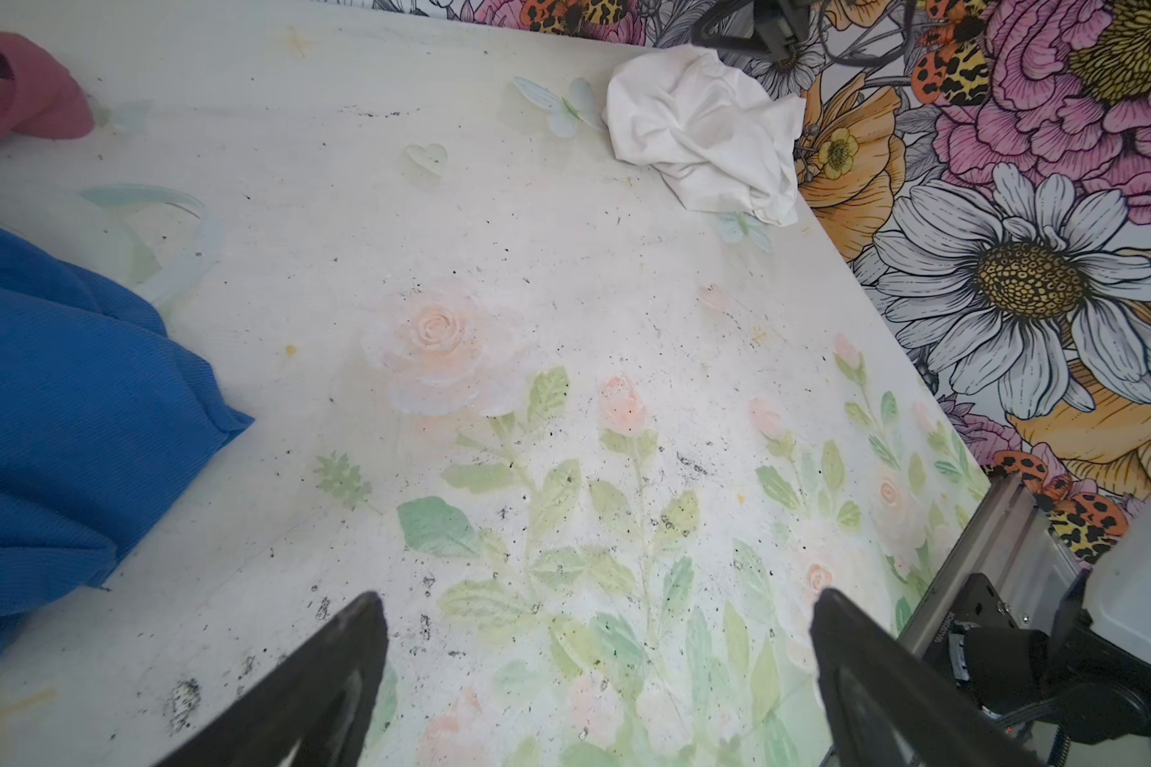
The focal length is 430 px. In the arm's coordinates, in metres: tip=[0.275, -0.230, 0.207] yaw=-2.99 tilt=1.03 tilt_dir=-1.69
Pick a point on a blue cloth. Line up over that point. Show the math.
Blue cloth: at (117, 419)
Spot straight below the gripper: (462, 627)
Gap right in the image: about -0.172 m
Gap up in the image: about 0.080 m
Image right, in the arm's axes = (cos(yaw), sin(yaw)) = (cos(-2.99), sin(-2.99)) = (-0.989, -0.151)
Image up, in the arm's axes = (-sin(yaw), cos(yaw)) = (0.151, -0.989)
Move = gap right * image right + gap up * image up = -0.172 * (-0.989, -0.151) + 0.080 * (0.151, -0.989) = (0.182, -0.053) m
Target = tip + move = (0.275, -0.230) + (0.182, -0.053) = (0.457, -0.283) m
Distance to move = sqrt(0.182^2 + (-0.053)^2) = 0.190 m
Lined up before the move (within 0.02 m)? 0.190 >= 0.02, so no
